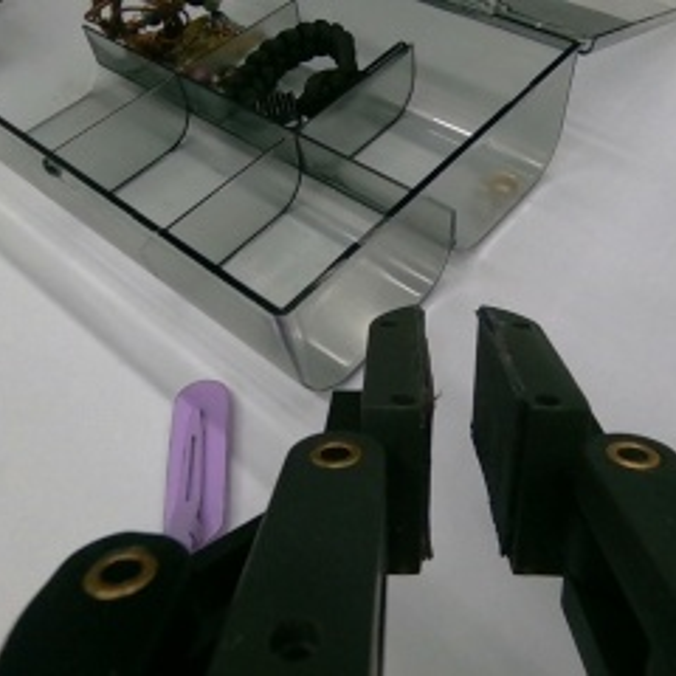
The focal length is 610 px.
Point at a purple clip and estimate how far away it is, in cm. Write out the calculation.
Location: (195, 460)
Edges: (166, 462), (228, 466)
Span in the image = sqrt((228 - 166)^2 + (466 - 462)^2) = 62 px
Real span: about 1.6 cm
Distance = focal length * real span / span in the image = 610 * 1.6 / 62 = 15.7 cm
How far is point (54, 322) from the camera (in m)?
0.188
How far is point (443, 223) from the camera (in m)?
0.164
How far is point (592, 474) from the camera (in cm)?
6.8
